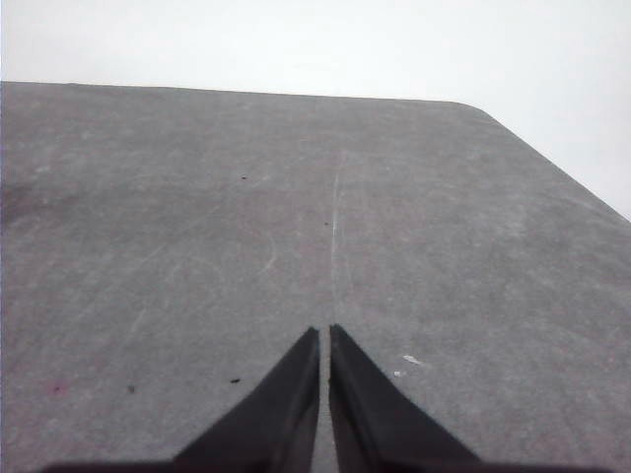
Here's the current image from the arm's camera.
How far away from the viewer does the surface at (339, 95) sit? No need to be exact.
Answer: It's about 0.69 m away.
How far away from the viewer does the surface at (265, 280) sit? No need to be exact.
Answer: It's about 0.32 m away.
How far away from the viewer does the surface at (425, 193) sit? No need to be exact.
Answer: It's about 0.45 m away.
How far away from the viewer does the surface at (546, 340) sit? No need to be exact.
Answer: It's about 0.29 m away.
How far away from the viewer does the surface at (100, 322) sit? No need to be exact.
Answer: It's about 0.27 m away.
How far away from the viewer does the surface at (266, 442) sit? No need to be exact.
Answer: It's about 0.07 m away.
